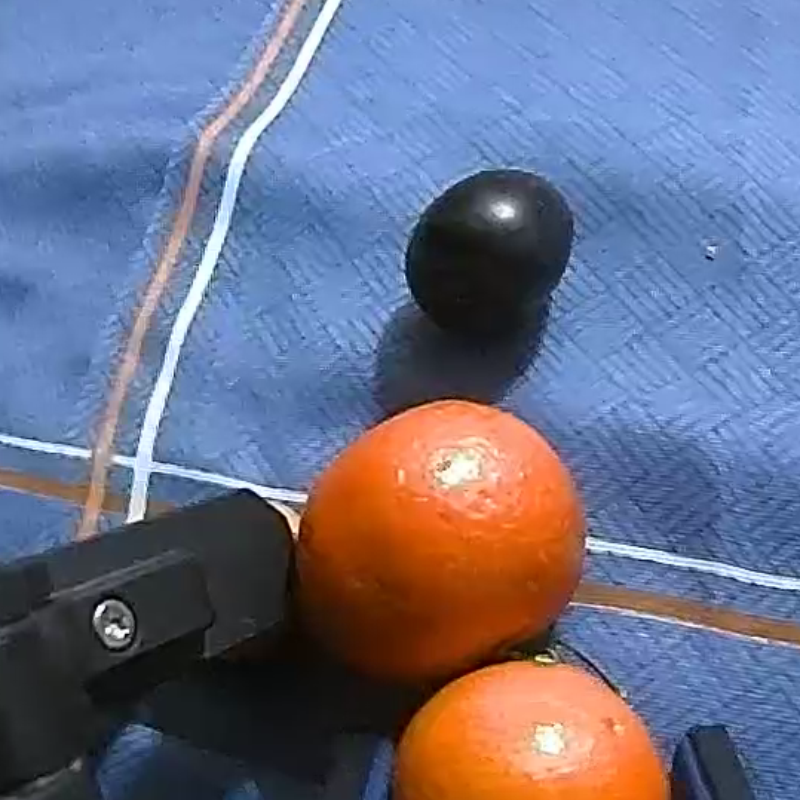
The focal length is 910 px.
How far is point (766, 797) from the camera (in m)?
0.121
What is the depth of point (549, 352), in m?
0.145
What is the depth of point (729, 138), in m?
0.151
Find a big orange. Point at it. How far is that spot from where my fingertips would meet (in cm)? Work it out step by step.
Where the fingertips would meet: at (534, 769), depth ≈ 12.9 cm
Big orange: at (444, 526), depth ≈ 10.5 cm
Forward = object depth − fingertip depth = 10.5 − 12.9 = -2.4 cm
Right of the fingertips ≈ -1.1 cm
Down from the fingertips ≈ -3.6 cm
Straight-line distance = √(forward² + right² + down²) = √((-2.4)² + (-1.1)² + (-3.6)²) = 4.5 cm
